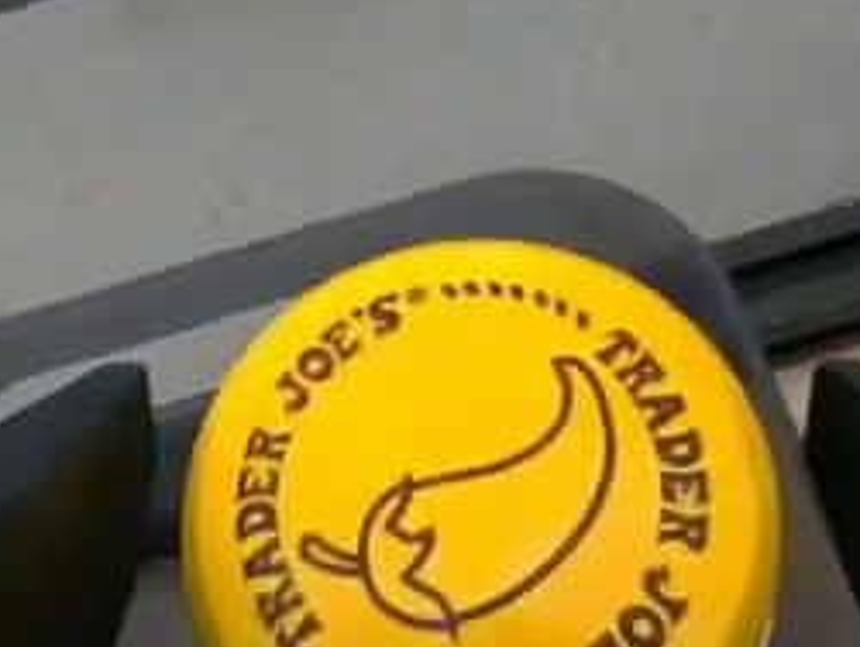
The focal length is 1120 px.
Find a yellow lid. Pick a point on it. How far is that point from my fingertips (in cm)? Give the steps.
Where the fingertips would meet: pixel (470, 426), depth ≈ 11.0 cm
Yellow lid: pixel (483, 514), depth ≈ 8.3 cm
Ahead = object depth - fingertip depth = 8.3 - 11.0 = -2.7 cm
Right of the fingertips ≈ -0.2 cm
Down from the fingertips ≈ 0.2 cm
Total distance = sqrt(ahead^2 + right^2 + down^2) = sqrt((-2.7)^2 + (-0.2)^2 + 0.2^2) = 2.7 cm
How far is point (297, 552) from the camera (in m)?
0.084
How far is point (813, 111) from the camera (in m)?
1.226
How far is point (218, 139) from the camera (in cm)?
135.8
